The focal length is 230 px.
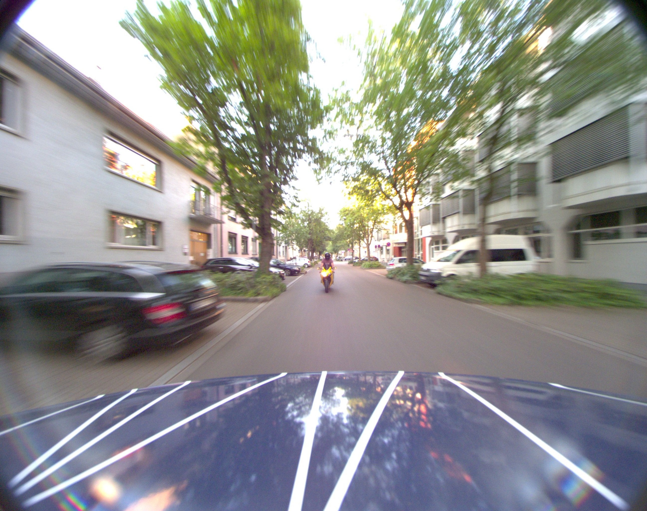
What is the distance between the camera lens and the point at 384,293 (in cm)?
975

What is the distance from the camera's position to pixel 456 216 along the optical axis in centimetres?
1755

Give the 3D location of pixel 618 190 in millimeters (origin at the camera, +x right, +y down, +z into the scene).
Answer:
(10056, -2318, 7773)

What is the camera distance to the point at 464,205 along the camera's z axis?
16.5m

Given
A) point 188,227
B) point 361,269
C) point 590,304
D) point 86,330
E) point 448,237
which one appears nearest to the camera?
point 86,330

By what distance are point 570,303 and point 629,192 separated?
4.97 metres

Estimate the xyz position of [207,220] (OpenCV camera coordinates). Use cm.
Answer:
(-774, -250, 1496)

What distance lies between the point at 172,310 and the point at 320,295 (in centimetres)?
656

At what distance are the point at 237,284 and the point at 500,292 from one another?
28.8ft

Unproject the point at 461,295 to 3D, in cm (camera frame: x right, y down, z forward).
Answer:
(468, 129, 779)

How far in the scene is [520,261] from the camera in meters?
9.93

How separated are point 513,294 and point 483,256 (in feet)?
5.32

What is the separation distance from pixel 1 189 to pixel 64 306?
6.24m

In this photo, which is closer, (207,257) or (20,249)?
(20,249)

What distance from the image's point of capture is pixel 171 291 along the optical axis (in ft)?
11.9

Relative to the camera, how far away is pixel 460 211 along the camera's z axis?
1695 cm

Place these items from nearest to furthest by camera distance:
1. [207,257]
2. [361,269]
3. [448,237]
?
1. [207,257]
2. [448,237]
3. [361,269]

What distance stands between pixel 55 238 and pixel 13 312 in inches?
238

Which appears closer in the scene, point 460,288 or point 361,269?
point 460,288

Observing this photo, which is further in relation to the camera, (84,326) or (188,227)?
(188,227)

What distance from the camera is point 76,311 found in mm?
3235

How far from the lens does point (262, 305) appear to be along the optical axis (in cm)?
771

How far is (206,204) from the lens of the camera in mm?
16994
